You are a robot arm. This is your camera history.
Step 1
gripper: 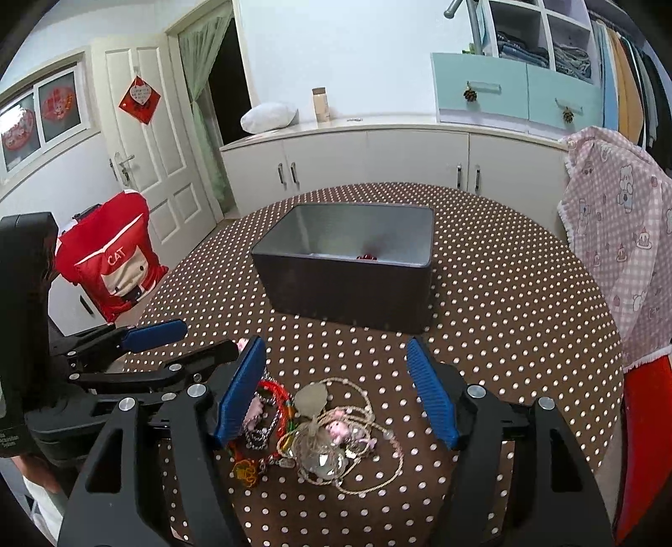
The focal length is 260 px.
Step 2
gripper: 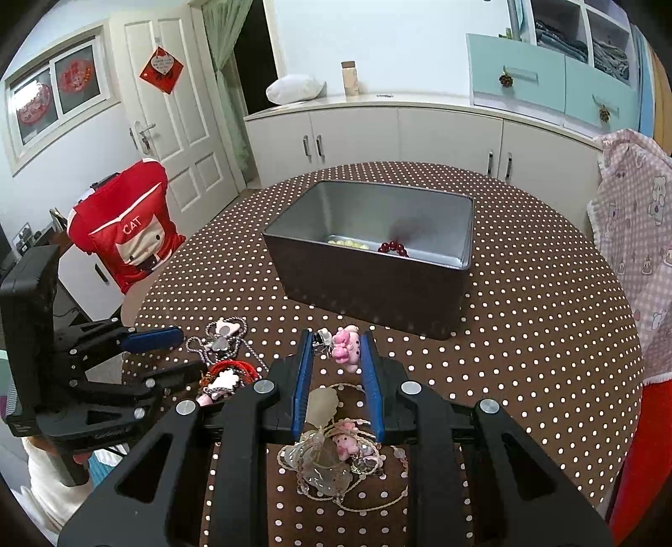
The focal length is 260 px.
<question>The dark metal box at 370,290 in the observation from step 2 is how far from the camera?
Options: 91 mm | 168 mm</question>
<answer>168 mm</answer>
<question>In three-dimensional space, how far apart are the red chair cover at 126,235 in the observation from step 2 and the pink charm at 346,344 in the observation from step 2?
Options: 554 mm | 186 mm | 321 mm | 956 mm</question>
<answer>956 mm</answer>
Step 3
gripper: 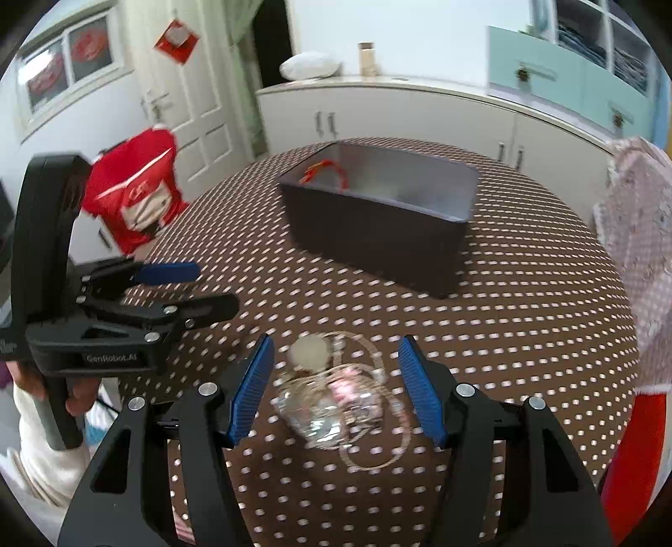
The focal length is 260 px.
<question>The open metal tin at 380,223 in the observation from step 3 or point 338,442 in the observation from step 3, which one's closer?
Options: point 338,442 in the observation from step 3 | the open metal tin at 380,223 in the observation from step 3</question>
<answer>point 338,442 in the observation from step 3</answer>
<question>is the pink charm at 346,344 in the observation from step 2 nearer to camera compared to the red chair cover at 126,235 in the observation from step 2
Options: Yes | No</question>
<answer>Yes</answer>
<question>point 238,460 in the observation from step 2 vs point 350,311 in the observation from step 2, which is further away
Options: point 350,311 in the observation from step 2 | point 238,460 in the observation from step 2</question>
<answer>point 350,311 in the observation from step 2</answer>
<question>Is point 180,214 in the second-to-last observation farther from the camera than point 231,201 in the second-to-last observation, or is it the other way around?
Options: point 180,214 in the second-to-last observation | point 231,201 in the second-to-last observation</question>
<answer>point 231,201 in the second-to-last observation</answer>
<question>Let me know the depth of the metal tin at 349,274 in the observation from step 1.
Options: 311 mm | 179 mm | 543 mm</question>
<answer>179 mm</answer>
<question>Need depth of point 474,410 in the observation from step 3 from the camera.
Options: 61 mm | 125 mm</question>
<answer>61 mm</answer>
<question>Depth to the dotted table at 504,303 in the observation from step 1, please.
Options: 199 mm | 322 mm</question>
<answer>199 mm</answer>
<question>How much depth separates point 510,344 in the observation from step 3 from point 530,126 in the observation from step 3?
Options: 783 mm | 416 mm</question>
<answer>416 mm</answer>
